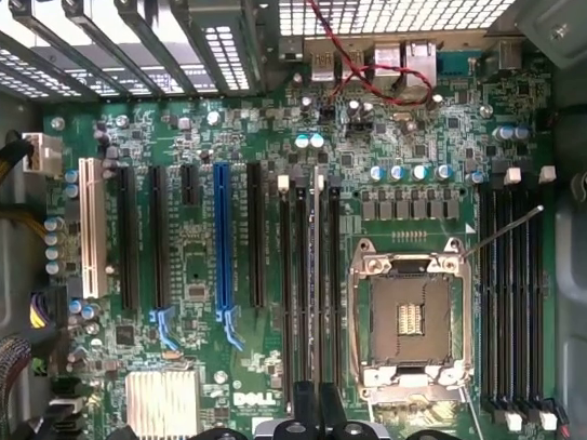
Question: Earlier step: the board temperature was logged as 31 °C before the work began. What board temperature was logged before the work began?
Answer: The logged board temperature was 31 °C.

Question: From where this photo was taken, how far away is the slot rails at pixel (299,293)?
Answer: 26.7 cm

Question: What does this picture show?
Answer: It shows the inside of a computer case from above, with a green Dell motherboard and the tips of a gripper at the bottom edge.

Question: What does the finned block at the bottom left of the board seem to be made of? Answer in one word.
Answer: Metal

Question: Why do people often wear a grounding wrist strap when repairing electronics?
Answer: It safely drains static electricity from the body so that it doesn't damage sensitive parts.

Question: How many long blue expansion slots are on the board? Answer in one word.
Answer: One

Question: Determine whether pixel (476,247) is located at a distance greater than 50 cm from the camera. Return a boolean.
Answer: False

